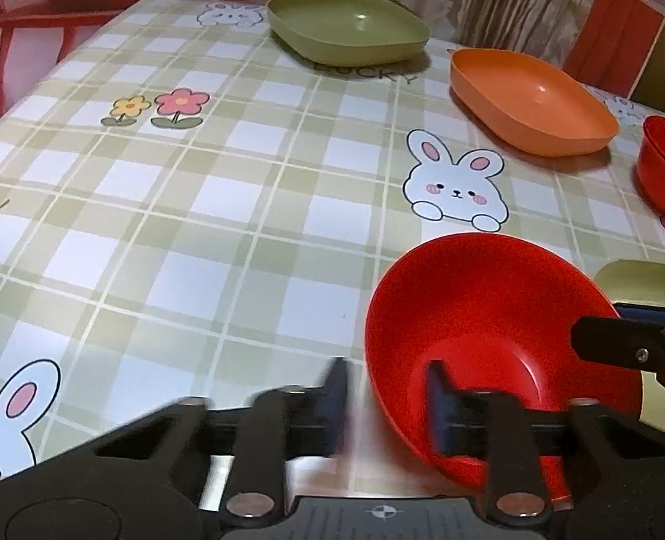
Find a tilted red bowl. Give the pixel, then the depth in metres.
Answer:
[486, 313], 0.195 metres

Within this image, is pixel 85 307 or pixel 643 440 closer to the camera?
pixel 643 440

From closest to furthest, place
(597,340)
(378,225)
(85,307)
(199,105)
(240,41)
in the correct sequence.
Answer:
1. (597,340)
2. (85,307)
3. (378,225)
4. (199,105)
5. (240,41)

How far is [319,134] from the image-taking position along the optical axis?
0.948 ft

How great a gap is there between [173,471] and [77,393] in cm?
12.3

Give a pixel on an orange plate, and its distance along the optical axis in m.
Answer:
[535, 101], 0.367 m

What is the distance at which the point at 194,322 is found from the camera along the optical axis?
0.193 m

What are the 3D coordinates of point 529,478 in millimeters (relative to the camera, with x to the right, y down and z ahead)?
(31, 34, 63)

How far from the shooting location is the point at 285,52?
0.363 meters

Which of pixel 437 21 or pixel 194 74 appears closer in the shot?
pixel 194 74

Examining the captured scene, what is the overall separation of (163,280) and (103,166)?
100 millimetres

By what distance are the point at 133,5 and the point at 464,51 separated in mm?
363

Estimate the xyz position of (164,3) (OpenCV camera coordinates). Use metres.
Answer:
(-0.196, -0.292, 0.424)

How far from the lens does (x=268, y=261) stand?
0.720 ft

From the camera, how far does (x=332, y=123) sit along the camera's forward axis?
0.986 feet

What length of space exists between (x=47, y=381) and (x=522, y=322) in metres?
0.210

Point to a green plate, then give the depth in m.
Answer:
(351, 27), 0.407 m

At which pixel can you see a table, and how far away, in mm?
(160,190), 241 mm

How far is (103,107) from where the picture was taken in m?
0.286

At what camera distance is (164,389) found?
6.73 inches

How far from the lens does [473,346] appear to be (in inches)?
7.61
